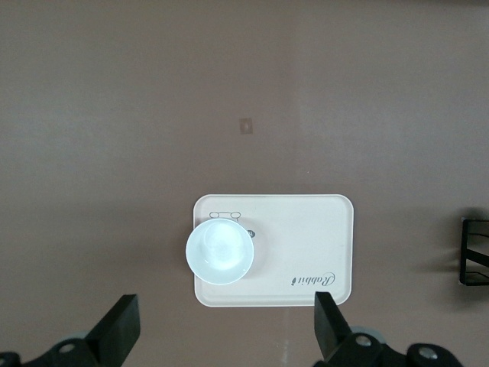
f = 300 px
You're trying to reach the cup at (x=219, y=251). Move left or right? left
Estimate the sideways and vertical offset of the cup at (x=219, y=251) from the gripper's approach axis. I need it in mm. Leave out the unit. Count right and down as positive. (-42, 95)
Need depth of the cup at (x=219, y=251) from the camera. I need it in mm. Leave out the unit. 558
